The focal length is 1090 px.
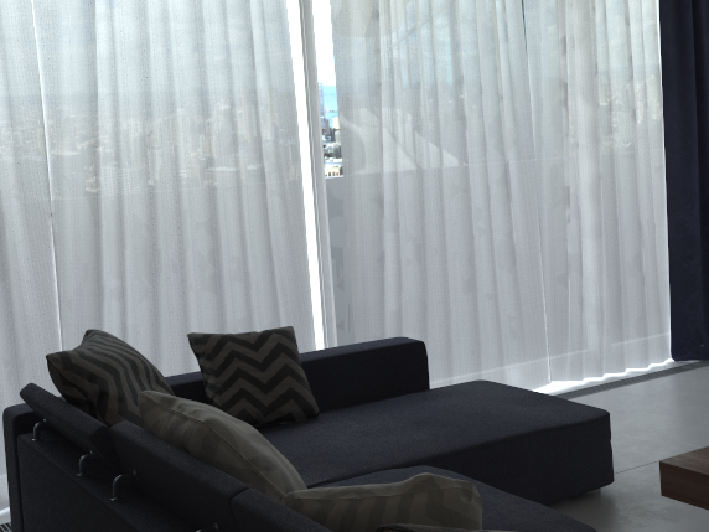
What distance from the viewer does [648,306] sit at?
5.97 metres

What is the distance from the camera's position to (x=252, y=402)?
12.9 ft

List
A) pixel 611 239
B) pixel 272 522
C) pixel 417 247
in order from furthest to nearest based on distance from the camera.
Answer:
pixel 611 239 > pixel 417 247 > pixel 272 522

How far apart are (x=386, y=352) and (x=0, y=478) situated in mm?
1551

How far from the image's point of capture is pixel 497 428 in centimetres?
377

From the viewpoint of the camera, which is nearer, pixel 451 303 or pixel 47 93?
pixel 47 93

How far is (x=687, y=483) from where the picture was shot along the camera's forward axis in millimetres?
3050

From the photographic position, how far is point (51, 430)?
3716mm

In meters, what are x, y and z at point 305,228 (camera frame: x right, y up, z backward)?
(-0.22, 0.17, -4.94)

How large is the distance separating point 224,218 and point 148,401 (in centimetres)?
197

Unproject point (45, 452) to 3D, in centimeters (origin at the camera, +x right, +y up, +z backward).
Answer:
(-94, -56, -344)

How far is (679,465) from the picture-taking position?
308 cm

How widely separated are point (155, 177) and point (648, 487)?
7.53ft

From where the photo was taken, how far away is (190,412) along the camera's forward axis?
270 centimetres

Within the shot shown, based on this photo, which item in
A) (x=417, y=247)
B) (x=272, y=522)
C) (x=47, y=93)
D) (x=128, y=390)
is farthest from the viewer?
(x=417, y=247)

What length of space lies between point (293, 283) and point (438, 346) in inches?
32.3

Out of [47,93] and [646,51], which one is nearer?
[47,93]

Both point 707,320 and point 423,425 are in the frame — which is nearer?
point 423,425

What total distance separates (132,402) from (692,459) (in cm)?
169

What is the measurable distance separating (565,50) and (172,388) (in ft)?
9.02

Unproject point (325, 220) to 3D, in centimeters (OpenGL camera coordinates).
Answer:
(-13, 21, -507)

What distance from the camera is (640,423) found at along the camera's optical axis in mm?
4848

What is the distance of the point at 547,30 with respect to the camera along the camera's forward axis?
18.1 ft
